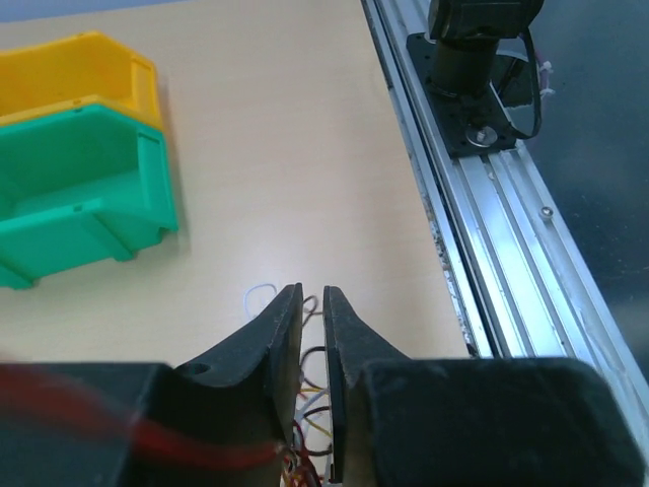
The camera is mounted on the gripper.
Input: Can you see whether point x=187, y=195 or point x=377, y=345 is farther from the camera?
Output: Point x=187, y=195.
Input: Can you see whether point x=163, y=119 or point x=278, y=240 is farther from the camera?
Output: Point x=163, y=119.
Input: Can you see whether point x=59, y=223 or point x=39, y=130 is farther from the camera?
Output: Point x=39, y=130.
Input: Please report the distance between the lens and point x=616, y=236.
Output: 34.5 cm.
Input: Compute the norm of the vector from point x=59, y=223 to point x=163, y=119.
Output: 20.0 cm.
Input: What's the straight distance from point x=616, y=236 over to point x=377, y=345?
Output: 35.6 cm.
